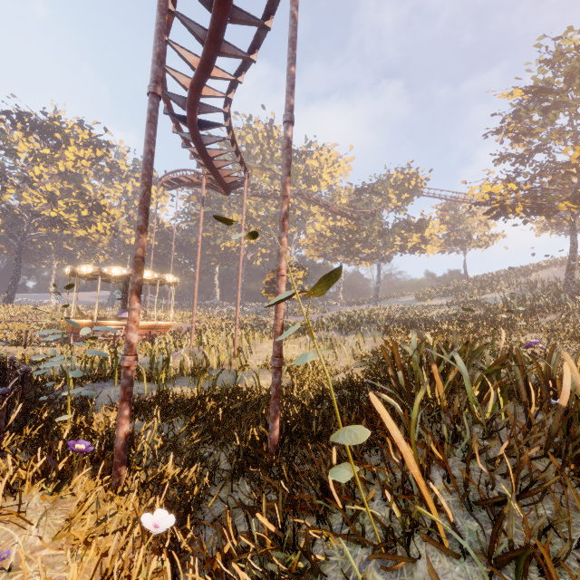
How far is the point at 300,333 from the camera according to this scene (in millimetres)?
21406

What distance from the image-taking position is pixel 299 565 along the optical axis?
216 cm

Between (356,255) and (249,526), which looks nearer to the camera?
(249,526)

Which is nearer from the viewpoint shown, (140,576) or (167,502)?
(140,576)

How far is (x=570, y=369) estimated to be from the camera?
3.38m

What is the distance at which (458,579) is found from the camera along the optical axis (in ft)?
5.36

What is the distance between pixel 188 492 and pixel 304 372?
7.64 metres

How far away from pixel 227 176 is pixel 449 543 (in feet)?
48.0

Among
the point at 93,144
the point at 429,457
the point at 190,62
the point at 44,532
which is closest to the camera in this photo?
the point at 429,457

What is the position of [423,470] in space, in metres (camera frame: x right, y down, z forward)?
(1.07, 1.44, 2.32)

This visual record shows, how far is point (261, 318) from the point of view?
36.1 meters

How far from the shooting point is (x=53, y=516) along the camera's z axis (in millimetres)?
3033

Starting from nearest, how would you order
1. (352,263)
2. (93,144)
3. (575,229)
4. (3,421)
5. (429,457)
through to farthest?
1. (429,457)
2. (3,421)
3. (575,229)
4. (93,144)
5. (352,263)

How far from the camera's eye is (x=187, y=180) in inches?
920

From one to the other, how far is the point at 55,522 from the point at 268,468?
2.46 m

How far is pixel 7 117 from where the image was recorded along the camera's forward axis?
37.8m

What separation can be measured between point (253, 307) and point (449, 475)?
6986 cm

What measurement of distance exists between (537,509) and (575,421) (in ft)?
11.5

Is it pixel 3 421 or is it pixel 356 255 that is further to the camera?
pixel 356 255

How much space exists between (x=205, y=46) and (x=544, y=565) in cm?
960

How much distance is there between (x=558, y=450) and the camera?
235cm

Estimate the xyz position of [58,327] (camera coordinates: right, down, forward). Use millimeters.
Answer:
(-18476, 3001, 23141)

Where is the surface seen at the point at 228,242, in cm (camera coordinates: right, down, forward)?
(-1523, -1184, 7219)
